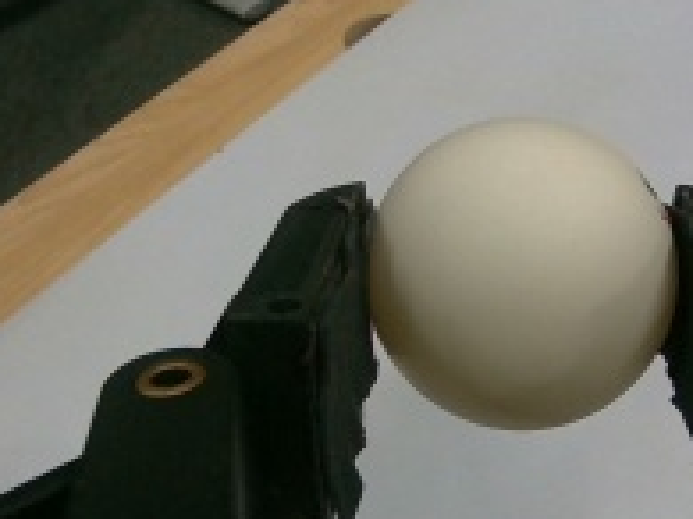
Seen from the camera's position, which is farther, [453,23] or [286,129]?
[453,23]

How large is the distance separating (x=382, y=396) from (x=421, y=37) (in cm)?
25.0

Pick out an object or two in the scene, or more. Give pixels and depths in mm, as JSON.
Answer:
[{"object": "glossy cream ball", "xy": [520, 271], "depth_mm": 89}]

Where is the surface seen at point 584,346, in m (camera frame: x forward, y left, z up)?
(0.088, -0.028, -0.010)

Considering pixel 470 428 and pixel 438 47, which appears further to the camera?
pixel 438 47

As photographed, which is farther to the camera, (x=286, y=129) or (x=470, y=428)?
(x=286, y=129)

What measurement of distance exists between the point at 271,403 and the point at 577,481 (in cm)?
23.4

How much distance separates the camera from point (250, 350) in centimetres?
7.7

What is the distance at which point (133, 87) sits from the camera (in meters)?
1.558

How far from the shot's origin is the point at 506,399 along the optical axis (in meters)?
0.092

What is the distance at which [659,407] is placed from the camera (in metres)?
0.294

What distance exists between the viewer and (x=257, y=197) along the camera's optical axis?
0.405 metres

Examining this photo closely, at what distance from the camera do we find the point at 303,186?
0.405 meters

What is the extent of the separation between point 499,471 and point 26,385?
20.6cm

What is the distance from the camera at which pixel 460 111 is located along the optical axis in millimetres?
422

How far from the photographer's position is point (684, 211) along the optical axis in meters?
0.096

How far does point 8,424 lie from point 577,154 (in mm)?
310

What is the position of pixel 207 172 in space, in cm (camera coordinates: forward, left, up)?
(42.3, 7.3, 4.7)
